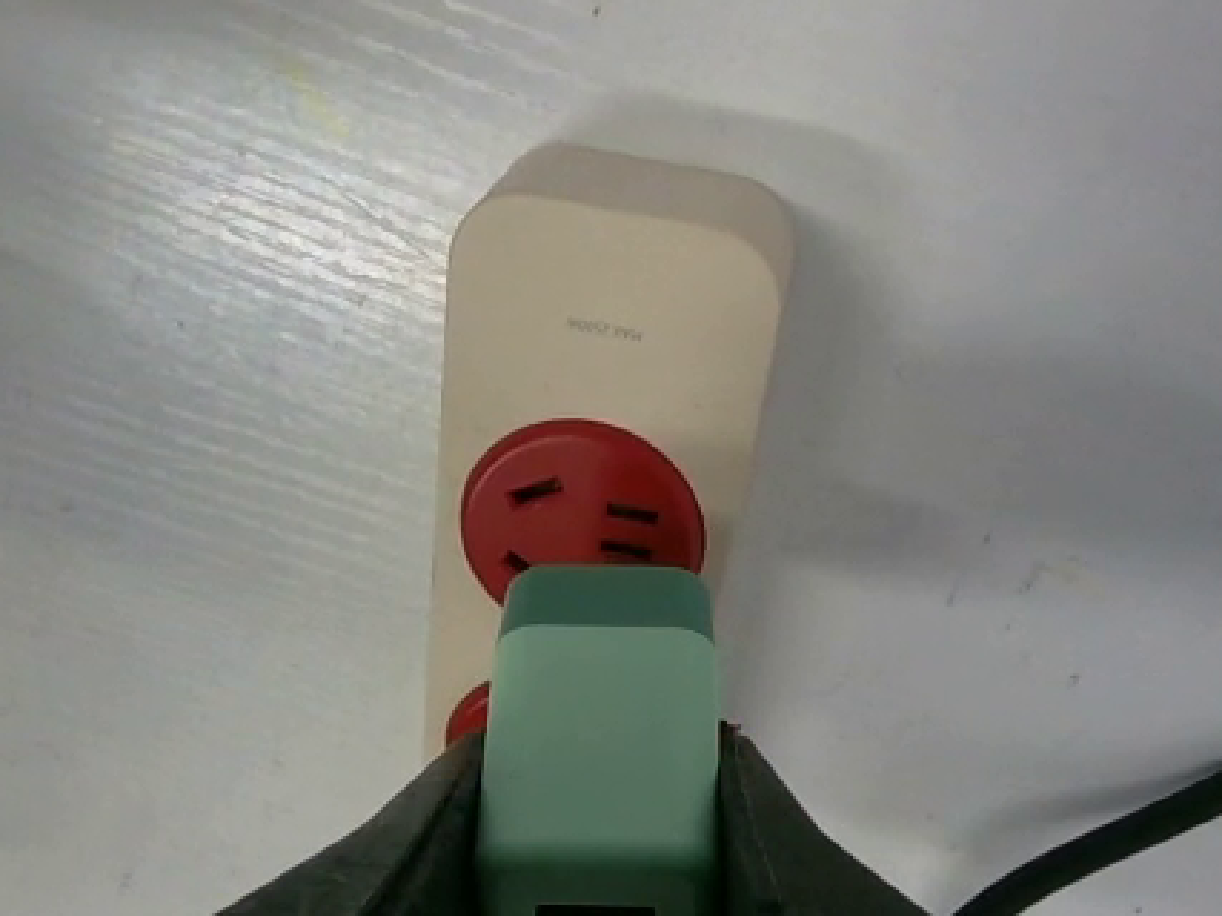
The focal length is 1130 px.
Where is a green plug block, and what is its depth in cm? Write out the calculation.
Location: (602, 739)
Edge pixels: (482, 798), (717, 801)
Apparent size = √((717 - 482)² + (801 - 798)²) = 235 px
Actual size ≈ 2.5 cm
Depth = focal length × actual size / apparent size = 1130 × 2.5 / 235 = 12.0 cm
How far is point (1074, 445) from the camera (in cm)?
18.1
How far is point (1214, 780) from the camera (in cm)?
20.8
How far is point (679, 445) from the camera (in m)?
0.160
